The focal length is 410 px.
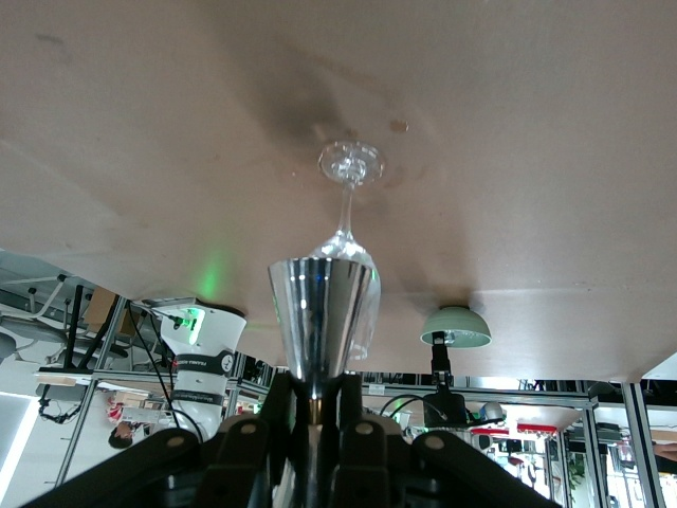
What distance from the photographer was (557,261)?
0.576 m

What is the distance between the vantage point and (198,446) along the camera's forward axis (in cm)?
11.1

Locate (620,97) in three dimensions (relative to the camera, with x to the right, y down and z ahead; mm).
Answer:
(218, -126, 318)

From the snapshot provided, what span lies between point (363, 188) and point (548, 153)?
0.189 m

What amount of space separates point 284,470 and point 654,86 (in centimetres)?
36.5

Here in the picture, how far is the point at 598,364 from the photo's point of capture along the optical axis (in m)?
1.084

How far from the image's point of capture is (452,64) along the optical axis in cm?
30.6

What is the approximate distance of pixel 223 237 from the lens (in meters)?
0.613

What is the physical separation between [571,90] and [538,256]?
298mm

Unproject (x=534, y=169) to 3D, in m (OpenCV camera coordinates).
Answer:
(0.191, -0.088, 0.405)

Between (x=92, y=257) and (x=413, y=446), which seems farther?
(x=92, y=257)

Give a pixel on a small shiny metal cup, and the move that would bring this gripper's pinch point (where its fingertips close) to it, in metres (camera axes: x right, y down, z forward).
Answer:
(324, 318), offset (0.004, -0.041, -0.018)

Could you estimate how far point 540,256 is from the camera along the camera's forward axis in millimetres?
568

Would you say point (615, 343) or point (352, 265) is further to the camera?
point (615, 343)

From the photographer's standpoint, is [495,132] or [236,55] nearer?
[236,55]

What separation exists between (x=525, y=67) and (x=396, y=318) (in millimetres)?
642

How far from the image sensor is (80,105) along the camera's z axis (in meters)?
0.383

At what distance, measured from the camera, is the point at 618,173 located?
39.6cm
